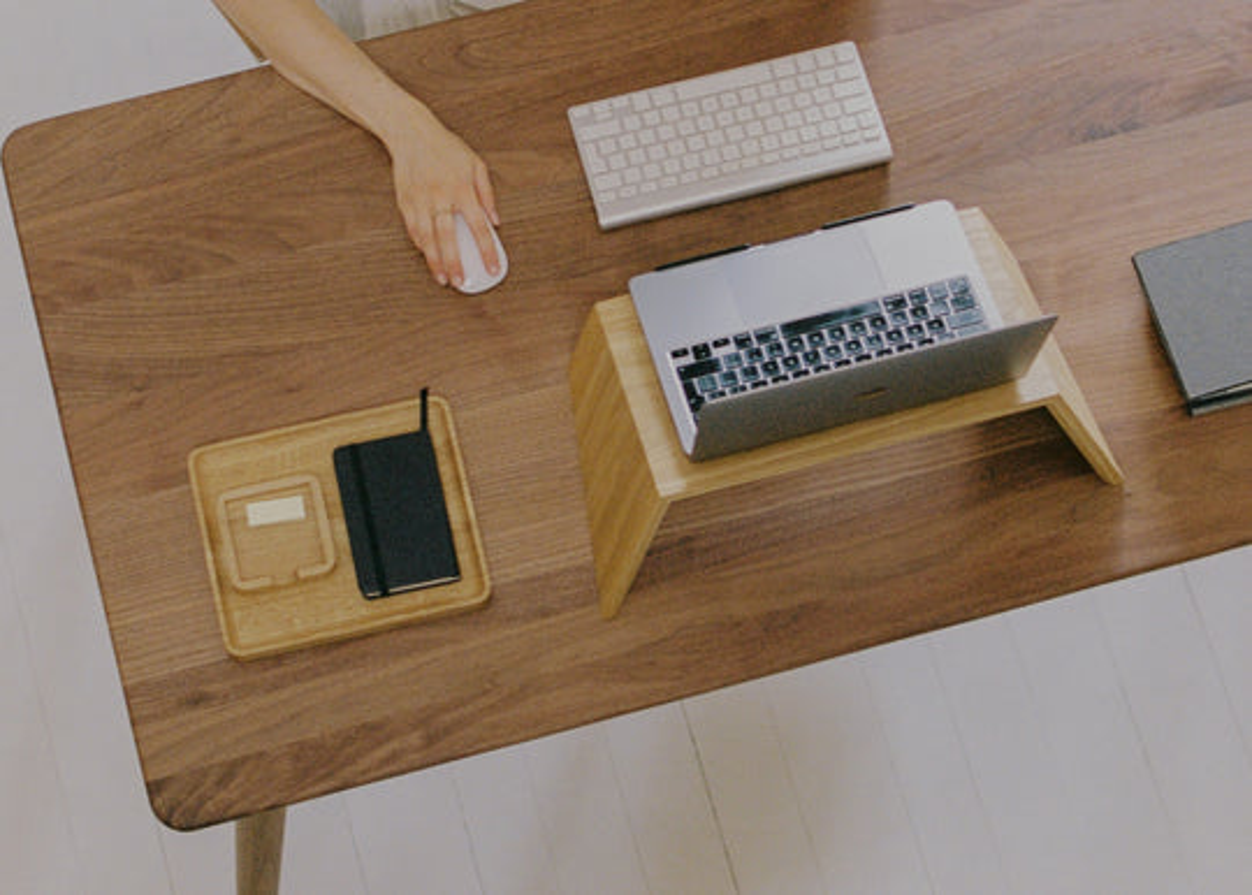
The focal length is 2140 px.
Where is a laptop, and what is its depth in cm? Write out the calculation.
Pixel: (826, 328)
Opposite edges: (654, 360), (1053, 318)
Apparent size = sqrt((1053 - 654)^2 + (360 - 318)^2) = 401 px
Actual size ≈ 32.9 cm
Depth = focal length * actual size / apparent size = 2140 * 32.9 / 401 = 175.6 cm
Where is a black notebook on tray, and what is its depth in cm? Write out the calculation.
Pixel: (397, 513)
Opposite edges: (383, 439), (409, 590)
Apparent size = sqrt((409 - 383)^2 + (590 - 439)^2) = 153 px
Actual size ≈ 13.2 cm
Depth = focal length * actual size / apparent size = 2140 * 13.2 / 153 = 184.6 cm
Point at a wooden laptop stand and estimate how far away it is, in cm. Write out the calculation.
Pixel: (659, 460)
Opposite edges: (580, 460), (1067, 367)
Apparent size = sqrt((1067 - 580)^2 + (460 - 367)^2) = 496 px
Actual size ≈ 41.4 cm
Depth = focal length * actual size / apparent size = 2140 * 41.4 / 496 = 178.6 cm
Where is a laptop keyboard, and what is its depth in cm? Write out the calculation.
Pixel: (828, 342)
Opposite edges: (680, 379), (979, 304)
Apparent size = sqrt((979 - 680)^2 + (379 - 304)^2) = 308 px
Actual size ≈ 25.2 cm
Depth = focal length * actual size / apparent size = 2140 * 25.2 / 308 = 175.1 cm
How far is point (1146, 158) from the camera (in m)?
1.980
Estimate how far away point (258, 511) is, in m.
1.848
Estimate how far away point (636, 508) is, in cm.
177.7
